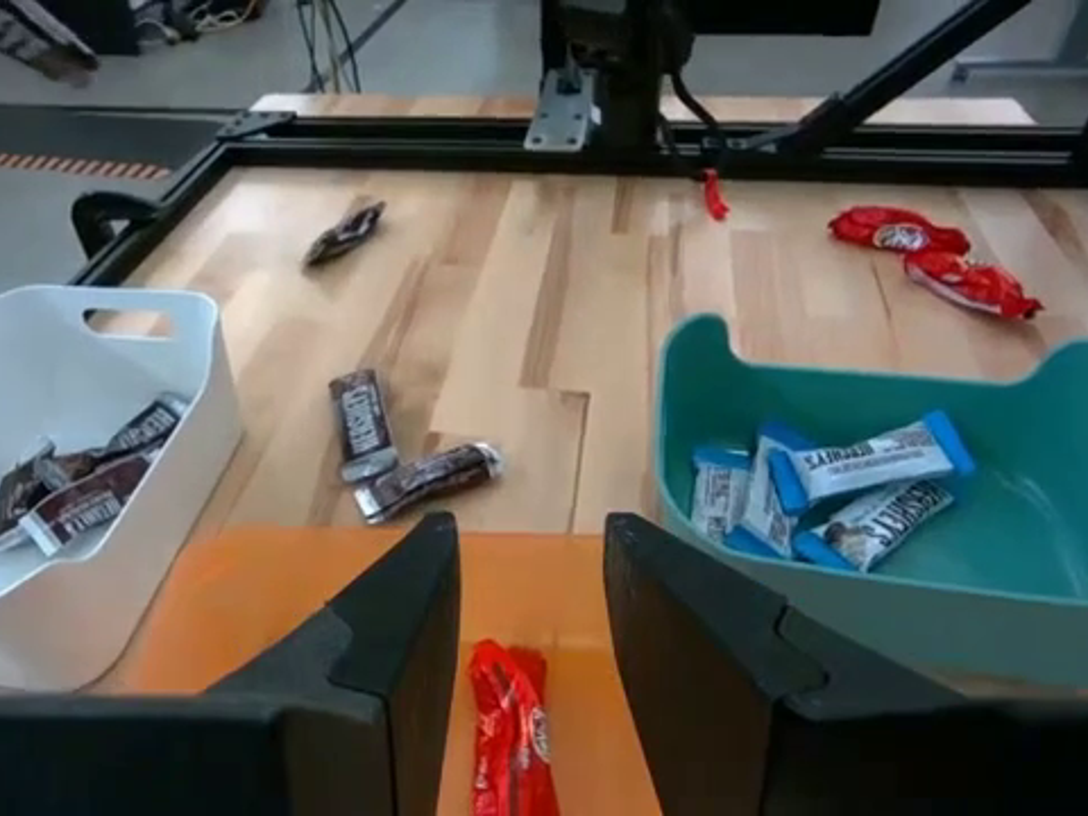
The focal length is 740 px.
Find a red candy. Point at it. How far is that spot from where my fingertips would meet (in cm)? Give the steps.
Where the fingertips would meet: at (534, 543), depth ≈ 11.0 cm
Red candy: at (504, 708), depth ≈ 27.3 cm
Forward = object depth - fingertip depth = 27.3 - 11.0 = 16.3 cm
Right of the fingertips ≈ 0.4 cm
Down from the fingertips ≈ 9.0 cm
Total distance = sqrt(forward^2 + right^2 + down^2) = sqrt(16.3^2 + 0.4^2 + 9.0^2) = 18.6 cm
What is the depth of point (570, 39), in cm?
57.3
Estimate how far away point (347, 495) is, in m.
0.385
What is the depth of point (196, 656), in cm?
27.8
